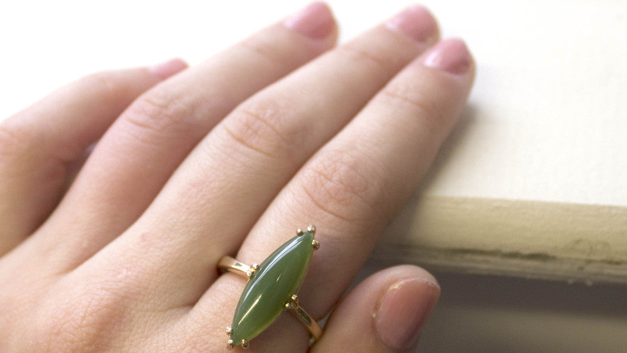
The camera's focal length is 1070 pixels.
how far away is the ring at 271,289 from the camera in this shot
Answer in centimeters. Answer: Approx. 17.4 centimeters.
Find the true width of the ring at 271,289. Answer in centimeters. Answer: Approx. 2.0 centimeters.
